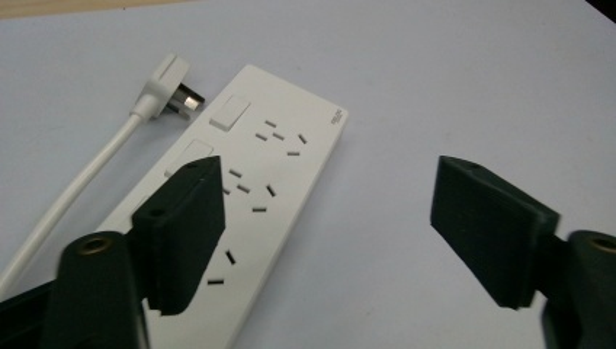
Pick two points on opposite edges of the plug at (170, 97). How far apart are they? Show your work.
Real size: about 3.4 cm
Edges: (148, 78), (188, 112)
Size in pixels = sqrt((188 - 148)^2 + (112 - 78)^2) = 52 px
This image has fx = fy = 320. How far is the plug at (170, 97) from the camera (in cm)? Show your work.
Distance = focal length * real size / size in pixels = 320 * 3.4 / 52 = 20.9 cm
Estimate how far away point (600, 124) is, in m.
0.324
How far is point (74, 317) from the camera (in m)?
0.052
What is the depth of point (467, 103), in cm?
29.7
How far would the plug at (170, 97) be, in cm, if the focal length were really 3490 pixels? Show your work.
Distance = focal length * real size / size in pixels = 3490 * 3.4 / 52 = 228.2 cm
